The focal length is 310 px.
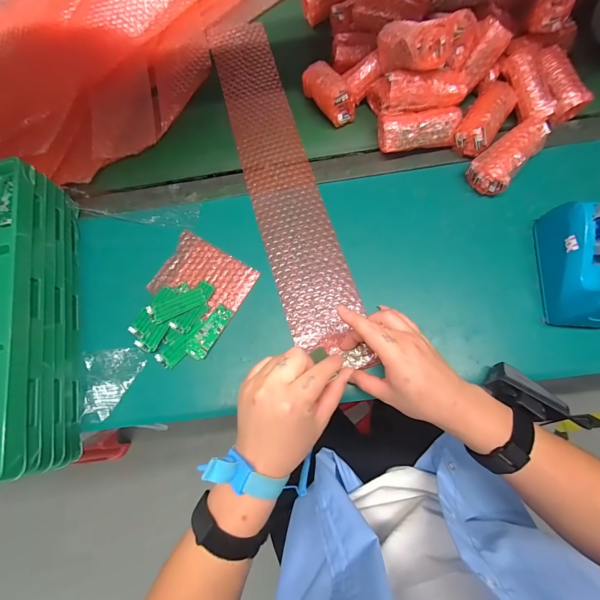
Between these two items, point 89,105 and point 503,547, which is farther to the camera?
point 89,105

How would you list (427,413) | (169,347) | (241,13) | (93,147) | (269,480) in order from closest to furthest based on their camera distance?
(269,480), (427,413), (169,347), (93,147), (241,13)

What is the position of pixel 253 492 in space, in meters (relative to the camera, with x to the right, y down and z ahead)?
(-0.040, 0.166, 0.267)

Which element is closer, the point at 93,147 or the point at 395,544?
the point at 395,544

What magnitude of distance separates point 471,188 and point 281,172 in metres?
0.262

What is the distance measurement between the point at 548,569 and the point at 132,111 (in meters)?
0.721

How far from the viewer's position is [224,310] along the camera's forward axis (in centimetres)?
40.4

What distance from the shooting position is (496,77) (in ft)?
1.388

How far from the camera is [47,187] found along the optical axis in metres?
0.410

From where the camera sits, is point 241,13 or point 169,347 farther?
point 241,13

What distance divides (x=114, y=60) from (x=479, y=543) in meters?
0.793

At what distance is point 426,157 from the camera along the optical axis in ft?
1.436

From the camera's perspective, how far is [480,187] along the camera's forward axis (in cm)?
40.7

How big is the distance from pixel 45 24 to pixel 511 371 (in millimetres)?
808

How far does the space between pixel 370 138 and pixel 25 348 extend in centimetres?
51.1

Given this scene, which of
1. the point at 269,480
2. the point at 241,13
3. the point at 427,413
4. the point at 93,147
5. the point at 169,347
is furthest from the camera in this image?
the point at 241,13

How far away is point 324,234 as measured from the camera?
16.58 inches

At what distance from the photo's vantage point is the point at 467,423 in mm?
299

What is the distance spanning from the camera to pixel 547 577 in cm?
23.5

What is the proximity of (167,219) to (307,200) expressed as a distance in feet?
0.669

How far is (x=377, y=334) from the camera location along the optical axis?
1.022 ft

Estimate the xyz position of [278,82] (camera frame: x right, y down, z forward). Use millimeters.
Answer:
(-34, -350, 498)

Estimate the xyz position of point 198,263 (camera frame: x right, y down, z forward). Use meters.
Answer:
(-0.139, -0.050, 0.424)
